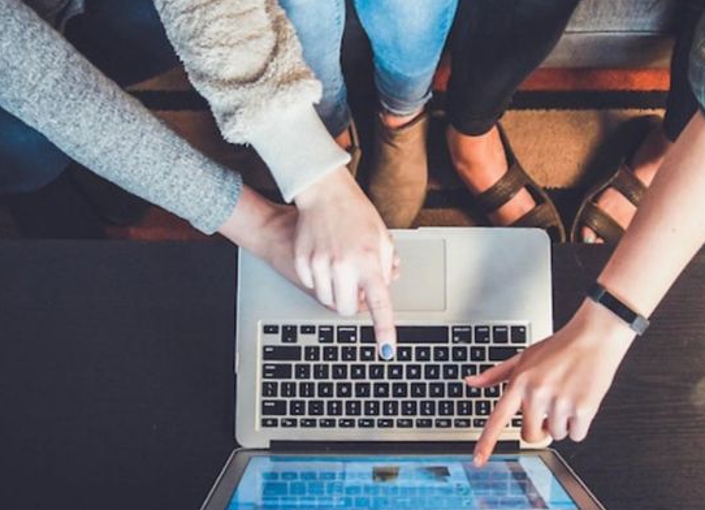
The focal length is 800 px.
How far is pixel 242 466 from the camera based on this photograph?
0.72 meters

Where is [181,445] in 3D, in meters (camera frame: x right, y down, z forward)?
(-0.16, 0.18, 0.75)

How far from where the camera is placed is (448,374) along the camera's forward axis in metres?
0.75

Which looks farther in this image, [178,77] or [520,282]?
[178,77]

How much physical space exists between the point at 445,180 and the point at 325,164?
0.57 metres

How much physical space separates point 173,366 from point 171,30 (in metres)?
0.31

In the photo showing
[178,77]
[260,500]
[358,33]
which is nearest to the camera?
[260,500]

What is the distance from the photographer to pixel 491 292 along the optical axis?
0.75 m

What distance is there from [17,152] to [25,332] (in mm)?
260

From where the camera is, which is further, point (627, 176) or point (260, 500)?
point (627, 176)

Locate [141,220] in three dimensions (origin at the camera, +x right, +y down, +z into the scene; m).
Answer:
(-0.33, -0.05, 1.28)

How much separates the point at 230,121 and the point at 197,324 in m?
0.20

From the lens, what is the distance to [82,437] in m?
0.76

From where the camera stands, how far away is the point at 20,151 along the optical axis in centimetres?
93

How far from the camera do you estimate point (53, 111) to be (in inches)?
27.5

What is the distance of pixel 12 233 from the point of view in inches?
51.4

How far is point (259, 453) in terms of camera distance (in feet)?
2.42

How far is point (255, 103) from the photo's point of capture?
2.26ft

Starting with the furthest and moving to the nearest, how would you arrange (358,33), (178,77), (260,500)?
(178,77) → (358,33) → (260,500)

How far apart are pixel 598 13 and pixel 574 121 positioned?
26 cm

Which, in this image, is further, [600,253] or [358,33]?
[358,33]

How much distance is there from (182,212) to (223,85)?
122 millimetres

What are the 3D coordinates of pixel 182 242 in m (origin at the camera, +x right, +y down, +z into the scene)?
(-0.16, -0.01, 0.77)
